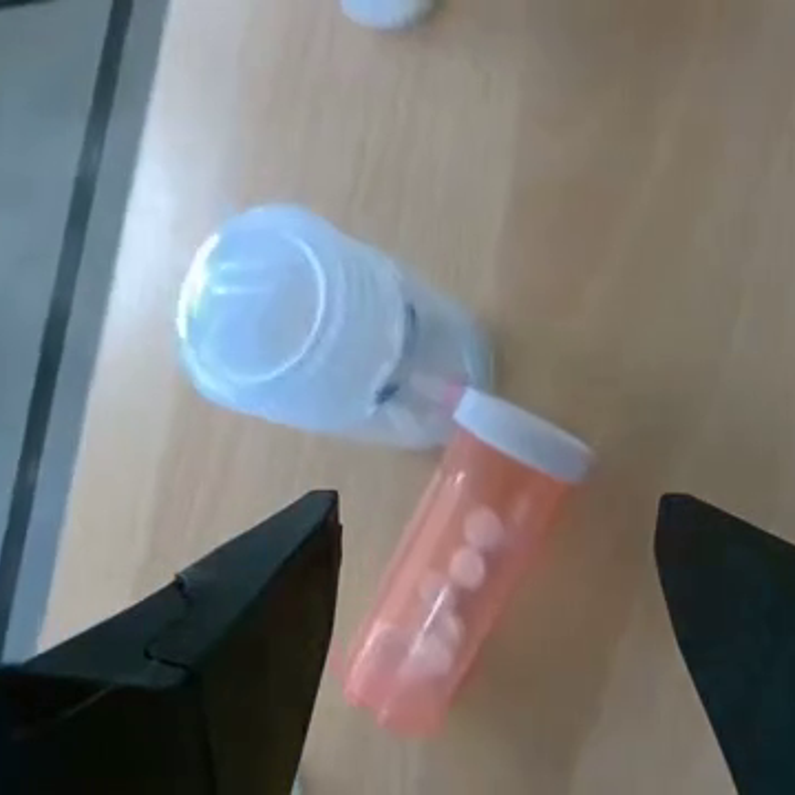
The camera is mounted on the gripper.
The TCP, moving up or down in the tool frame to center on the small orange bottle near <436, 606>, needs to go 29 mm down.
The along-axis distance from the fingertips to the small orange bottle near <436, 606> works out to 20 mm.
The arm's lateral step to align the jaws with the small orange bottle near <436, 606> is 13 mm to the left.
